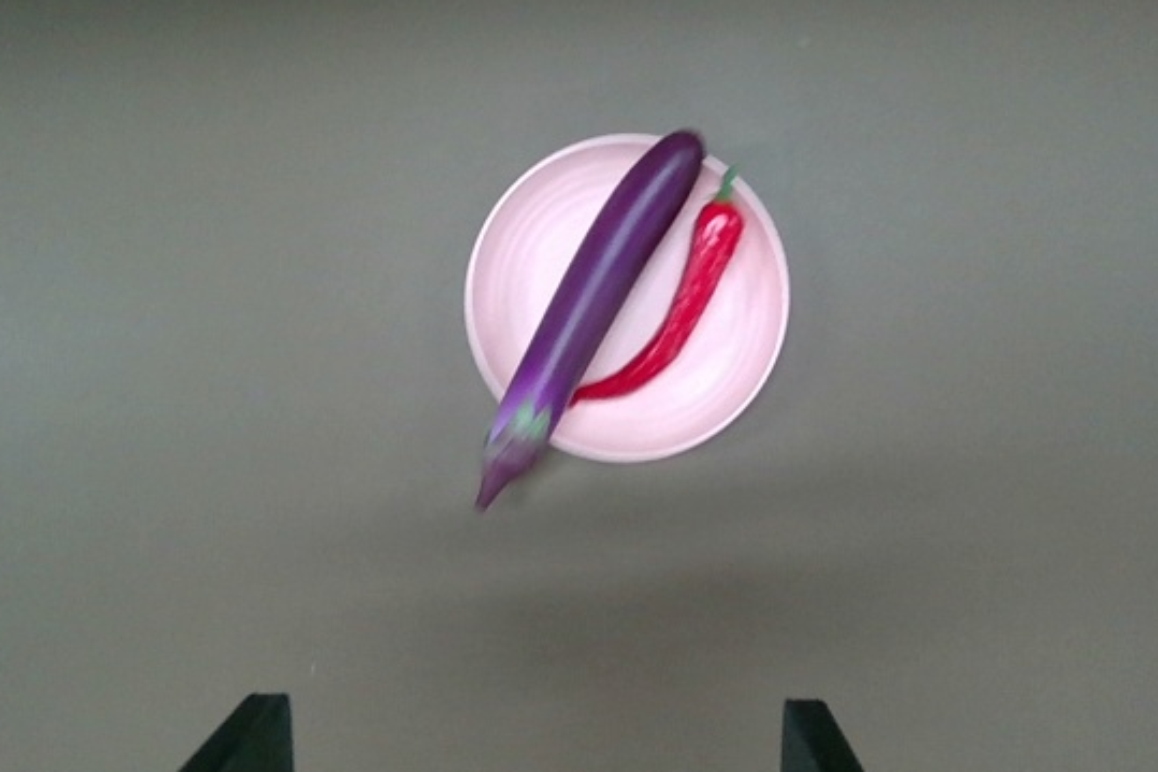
(1) Getting the red chili pepper at x=718, y=229 to the pink plate at x=540, y=218 means moving it which way on screen, right or left? Answer in JSON.
Solution: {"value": "left"}
(2) Is the purple eggplant at x=652, y=196 too wide to be grasped by fingers that can open only to 0.74 inches? Answer in JSON.
Solution: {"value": true}
(3) How far should the purple eggplant at x=652, y=196 move left/right, up/down and forward/back, in the camera's frame, to reach where the pink plate at x=540, y=218 is? Use inches. A rough figure will do. Use signs: + is right and up and forward. Answer in JSON.
Solution: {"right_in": -3, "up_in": 0, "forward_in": 2}
